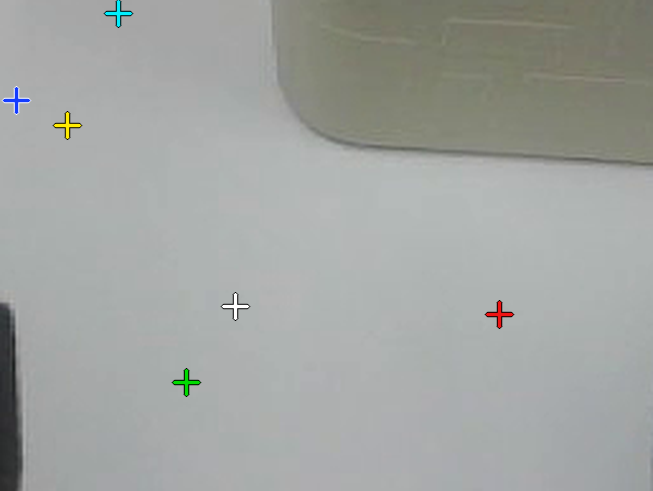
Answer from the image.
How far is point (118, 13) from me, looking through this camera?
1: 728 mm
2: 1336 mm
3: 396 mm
3
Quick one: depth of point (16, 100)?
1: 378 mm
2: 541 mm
1
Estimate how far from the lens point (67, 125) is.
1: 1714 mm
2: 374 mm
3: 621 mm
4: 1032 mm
2
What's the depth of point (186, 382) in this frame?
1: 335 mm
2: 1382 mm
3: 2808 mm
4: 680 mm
1
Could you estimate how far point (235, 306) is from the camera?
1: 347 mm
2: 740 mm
1
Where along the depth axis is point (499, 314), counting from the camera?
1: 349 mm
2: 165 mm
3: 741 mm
1
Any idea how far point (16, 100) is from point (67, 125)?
15 mm
